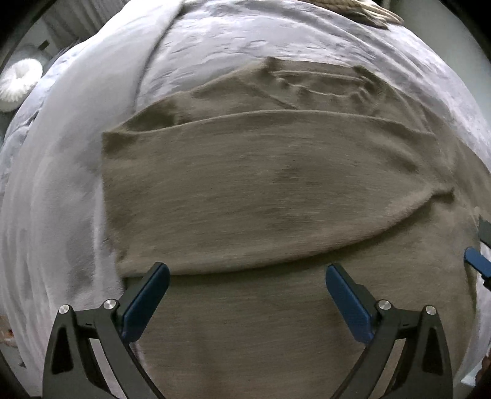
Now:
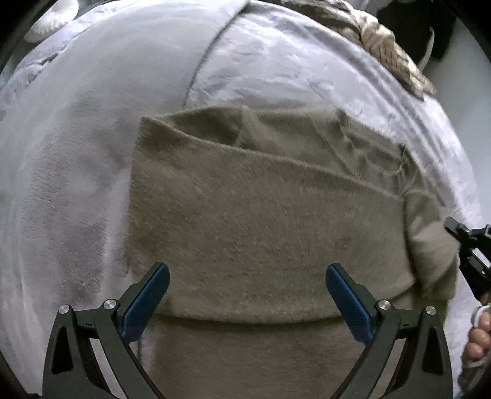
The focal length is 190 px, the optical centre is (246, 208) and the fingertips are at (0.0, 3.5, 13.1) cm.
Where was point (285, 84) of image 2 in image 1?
[216, 58]
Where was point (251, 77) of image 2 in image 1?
[185, 66]
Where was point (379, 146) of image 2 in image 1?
[325, 74]
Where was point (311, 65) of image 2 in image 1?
[243, 33]
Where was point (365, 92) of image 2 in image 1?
[304, 35]
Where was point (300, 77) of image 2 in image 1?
[230, 48]
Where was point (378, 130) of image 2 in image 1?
[322, 61]
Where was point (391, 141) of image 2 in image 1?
[343, 66]
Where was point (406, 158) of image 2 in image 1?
[366, 77]
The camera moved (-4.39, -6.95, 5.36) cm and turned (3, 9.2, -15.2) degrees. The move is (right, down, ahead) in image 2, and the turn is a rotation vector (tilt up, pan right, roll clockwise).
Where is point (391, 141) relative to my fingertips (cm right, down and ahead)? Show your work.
Same point in image 1: (343, 66)
Lens distortion: too large to triangulate
Depth by eye ~ 17.8 cm
Right of the camera ~ 18.5 cm
Down from the camera ~ -8.6 cm
Offset = (right, down, depth) - fingertips = (18.5, -8.6, 17.8) - (0.0, 3.5, 13.1) = (18.5, -12.1, 4.7) cm
If I closed now, would that point be between the fingertips? no
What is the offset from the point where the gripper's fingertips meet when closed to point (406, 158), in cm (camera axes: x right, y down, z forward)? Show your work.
Same point in image 1: (366, 77)
Lens distortion: too large to triangulate
Depth by eye ~ 17.8 cm
Right of the camera ~ 21.1 cm
Down from the camera ~ -6.7 cm
Offset = (right, down, depth) - fingertips = (21.1, -6.7, 17.8) - (0.0, 3.5, 13.1) = (21.1, -10.2, 4.7) cm
If I closed now, would that point be between the fingertips? no
